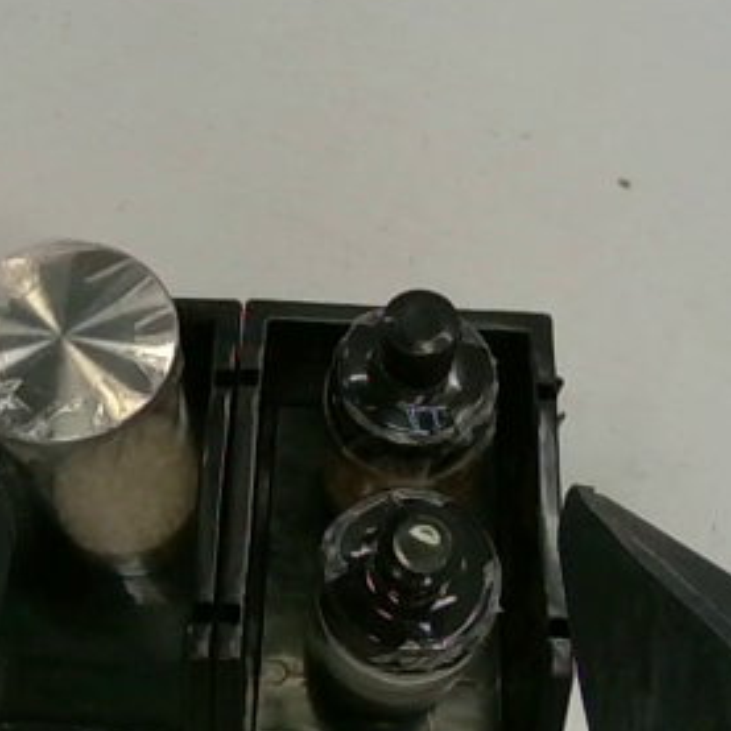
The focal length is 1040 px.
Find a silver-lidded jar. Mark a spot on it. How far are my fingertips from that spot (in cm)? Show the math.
Where the fingertips would meet: pixel (281, 513), depth ≈ 14.9 cm
Silver-lidded jar: pixel (64, 354), depth ≈ 30.6 cm
Forward = object depth - fingertip depth = 30.6 - 14.9 = 15.7 cm
Right of the fingertips ≈ -7.1 cm
Down from the fingertips ≈ -2.9 cm
Distance = sqrt(forward^2 + right^2 + down^2) = sqrt(15.7^2 + (-7.1)^2 + (-2.9)^2) = 17.5 cm
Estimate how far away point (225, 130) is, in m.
0.535
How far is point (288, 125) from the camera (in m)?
0.537
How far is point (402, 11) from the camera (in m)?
0.571
